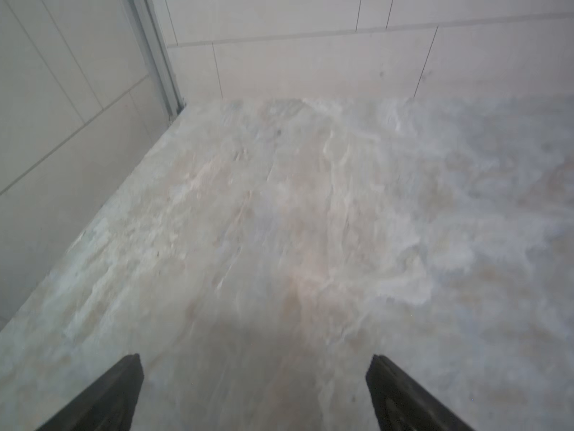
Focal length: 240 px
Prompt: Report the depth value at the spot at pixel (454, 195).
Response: 9.8 inches.

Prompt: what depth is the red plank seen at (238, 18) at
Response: No red plank visible.

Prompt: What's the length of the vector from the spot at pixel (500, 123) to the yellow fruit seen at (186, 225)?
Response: Not in this picture.

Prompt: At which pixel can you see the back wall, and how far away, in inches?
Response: (331, 63), 15.2 inches

